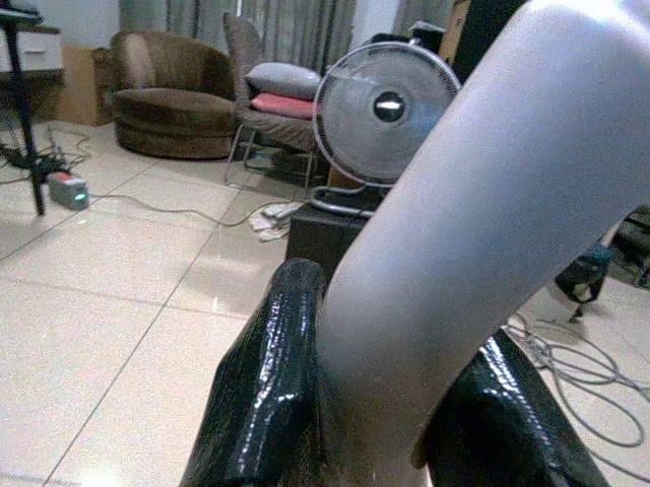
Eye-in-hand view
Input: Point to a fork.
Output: Fork not visible.
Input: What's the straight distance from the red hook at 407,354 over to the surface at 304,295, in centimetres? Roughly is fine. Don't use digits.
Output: Not found.
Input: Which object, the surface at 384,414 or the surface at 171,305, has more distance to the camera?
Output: The surface at 171,305.
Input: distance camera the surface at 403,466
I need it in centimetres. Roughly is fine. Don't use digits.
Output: Six centimetres.
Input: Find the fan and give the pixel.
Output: 383,107
